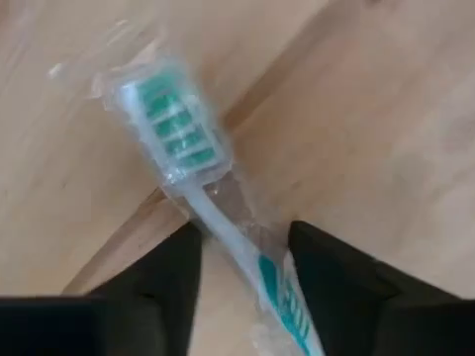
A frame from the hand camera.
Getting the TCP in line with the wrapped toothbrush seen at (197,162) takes 0.017 meters to the left and 0.029 meters up.
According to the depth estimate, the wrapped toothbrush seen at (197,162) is 0.093 meters from the camera.
